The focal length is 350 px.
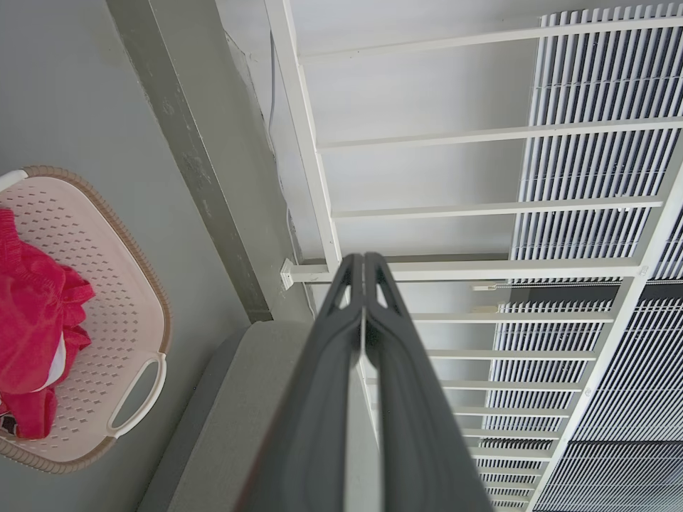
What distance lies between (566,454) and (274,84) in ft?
5.81

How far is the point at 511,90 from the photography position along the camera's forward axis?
30.00 inches

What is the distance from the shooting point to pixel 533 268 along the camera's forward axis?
0.89 meters

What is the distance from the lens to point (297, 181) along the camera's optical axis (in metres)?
1.02

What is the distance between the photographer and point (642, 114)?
0.65 meters

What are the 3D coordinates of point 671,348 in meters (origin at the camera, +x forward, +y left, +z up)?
(1.048, -1.054, -0.299)

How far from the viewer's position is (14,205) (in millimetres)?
364

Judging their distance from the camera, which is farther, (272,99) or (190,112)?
(272,99)

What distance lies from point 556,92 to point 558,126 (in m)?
0.07

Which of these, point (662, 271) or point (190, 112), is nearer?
point (190, 112)

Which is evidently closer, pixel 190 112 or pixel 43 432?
pixel 43 432

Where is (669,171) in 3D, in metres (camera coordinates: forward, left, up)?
(0.691, -0.702, 0.181)

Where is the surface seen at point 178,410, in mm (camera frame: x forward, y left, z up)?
(667, 311, -295)

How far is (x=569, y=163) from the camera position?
72.8 cm

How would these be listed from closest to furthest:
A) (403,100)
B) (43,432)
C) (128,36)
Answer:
(43,432), (128,36), (403,100)

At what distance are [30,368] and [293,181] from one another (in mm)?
782

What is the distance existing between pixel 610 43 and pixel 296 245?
910mm

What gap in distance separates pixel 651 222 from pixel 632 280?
16.5 centimetres

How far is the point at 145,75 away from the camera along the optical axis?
0.59 meters

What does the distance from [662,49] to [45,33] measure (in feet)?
3.27

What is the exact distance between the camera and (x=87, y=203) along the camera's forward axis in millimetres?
373

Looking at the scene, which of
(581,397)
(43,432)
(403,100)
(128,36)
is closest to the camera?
(43,432)

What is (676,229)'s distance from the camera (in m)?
0.85
